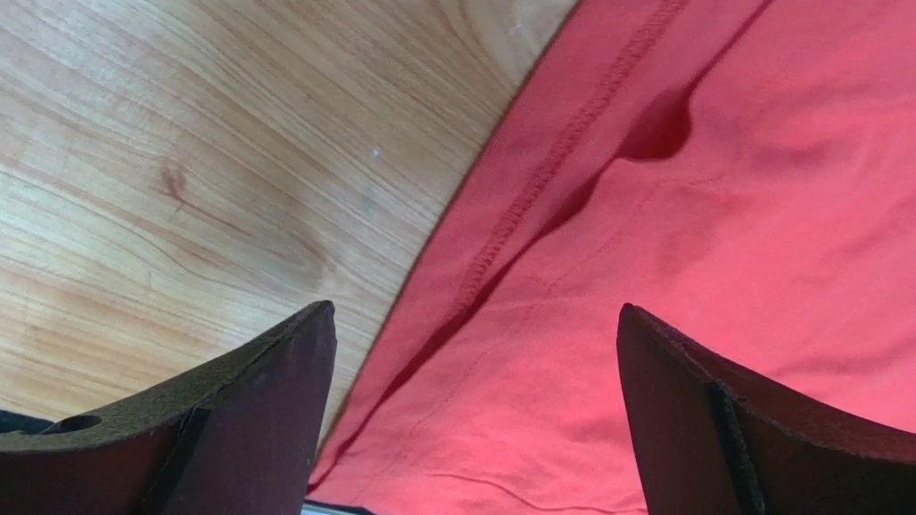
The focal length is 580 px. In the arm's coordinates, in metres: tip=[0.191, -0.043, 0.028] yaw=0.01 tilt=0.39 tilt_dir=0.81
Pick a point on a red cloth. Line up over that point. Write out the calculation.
Red cloth: at (757, 171)
Where the gripper would land: (454, 267)
Error right in the picture: about 0.095 m
Error up in the picture: about 0.020 m
Picture right, in the arm's axes = (cos(yaw), sin(yaw)) = (cos(0.01), sin(0.01)) = (1.000, 0.010)
Picture up, in the arm's axes = (-sin(yaw), cos(yaw)) = (-0.010, 1.000)
Move = error right * picture right + error up * picture up = 0.095 * (1.000, 0.010) + 0.020 * (-0.010, 1.000) = (0.095, 0.021) m
Goal = tip + move = (0.191, -0.043) + (0.095, 0.021) = (0.286, -0.022) m
Distance to move = sqrt(0.095^2 + 0.021^2) = 0.097 m
Lined up already (within 0.02 m)? 0.097 >= 0.02, so no
